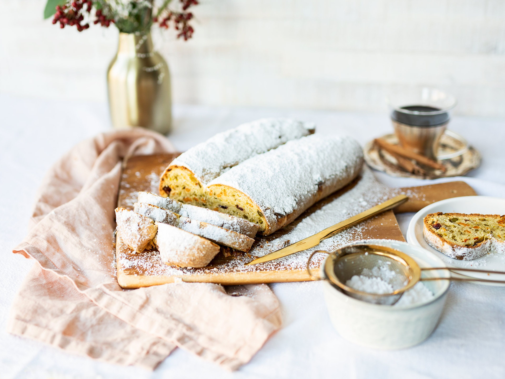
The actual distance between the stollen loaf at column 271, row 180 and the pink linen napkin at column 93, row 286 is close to 198 mm.
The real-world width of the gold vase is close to 78 mm.
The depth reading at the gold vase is 855 mm.
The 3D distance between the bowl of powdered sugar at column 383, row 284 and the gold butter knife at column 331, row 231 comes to 112 mm.
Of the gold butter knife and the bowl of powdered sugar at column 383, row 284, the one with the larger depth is the gold butter knife.
